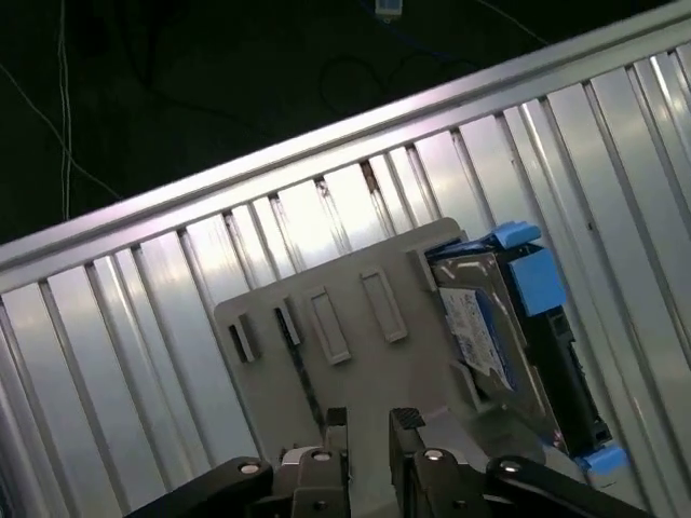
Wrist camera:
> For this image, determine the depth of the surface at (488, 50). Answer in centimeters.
About 119.1 centimeters
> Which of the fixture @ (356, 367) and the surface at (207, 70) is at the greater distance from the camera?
The surface at (207, 70)
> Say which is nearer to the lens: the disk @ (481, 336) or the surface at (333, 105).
The disk @ (481, 336)
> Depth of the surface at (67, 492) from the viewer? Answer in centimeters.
About 34.0 centimeters
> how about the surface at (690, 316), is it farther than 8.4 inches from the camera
Yes
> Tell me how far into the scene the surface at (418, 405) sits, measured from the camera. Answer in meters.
About 0.338 meters
